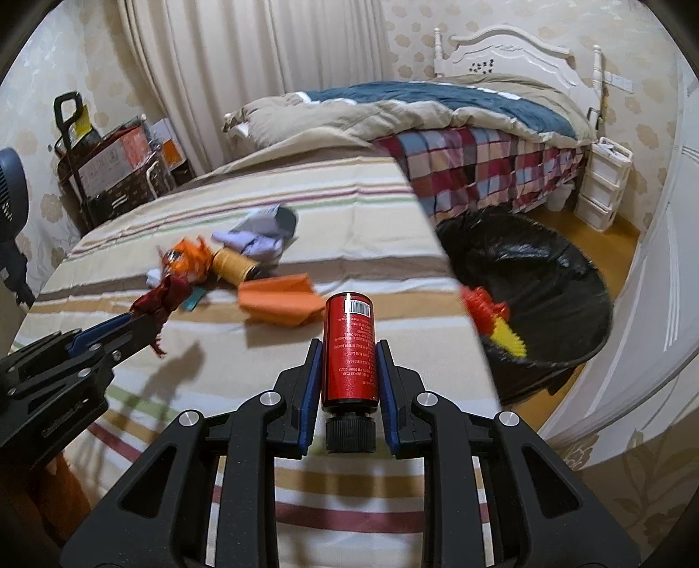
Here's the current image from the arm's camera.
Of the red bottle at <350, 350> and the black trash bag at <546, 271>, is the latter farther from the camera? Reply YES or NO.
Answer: YES
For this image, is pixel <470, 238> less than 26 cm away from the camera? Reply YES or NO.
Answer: NO
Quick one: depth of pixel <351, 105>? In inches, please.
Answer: The depth of pixel <351, 105> is 20.1 in.
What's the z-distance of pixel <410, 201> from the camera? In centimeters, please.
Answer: Looking through the camera, pixel <410, 201> is about 27.9 cm away.
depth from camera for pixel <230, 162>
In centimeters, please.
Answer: Pixel <230, 162> lies at roughly 178.2 cm from the camera.
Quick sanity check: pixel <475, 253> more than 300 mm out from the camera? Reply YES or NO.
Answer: YES
